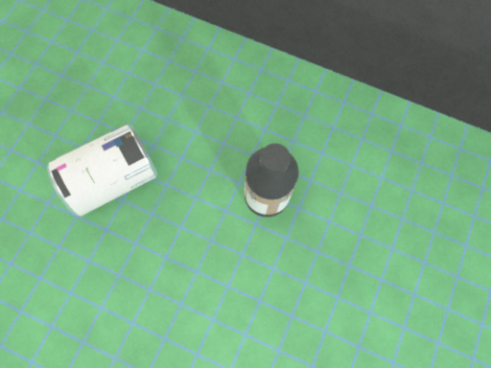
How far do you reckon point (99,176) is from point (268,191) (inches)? 8
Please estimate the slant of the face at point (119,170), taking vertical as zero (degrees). 52
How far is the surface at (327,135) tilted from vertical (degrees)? 90
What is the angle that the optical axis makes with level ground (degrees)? 72
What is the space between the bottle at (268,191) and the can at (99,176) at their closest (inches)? 4
